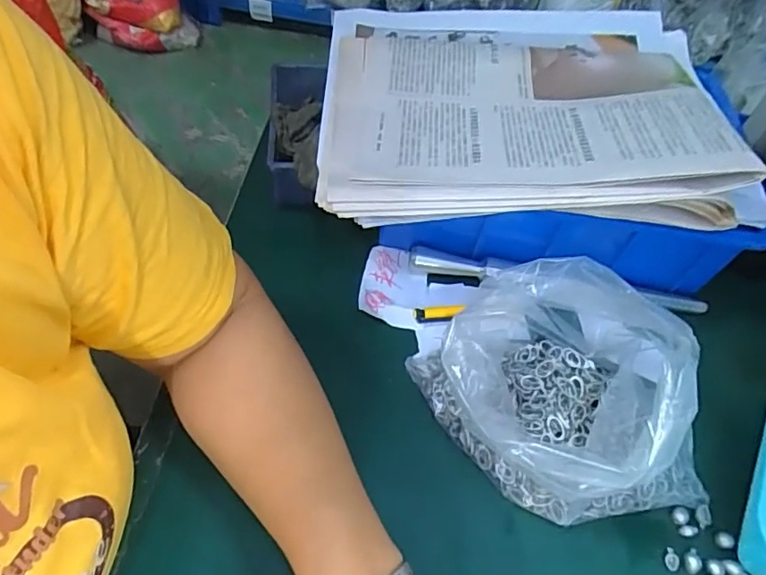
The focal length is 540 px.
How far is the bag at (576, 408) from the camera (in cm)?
35.1
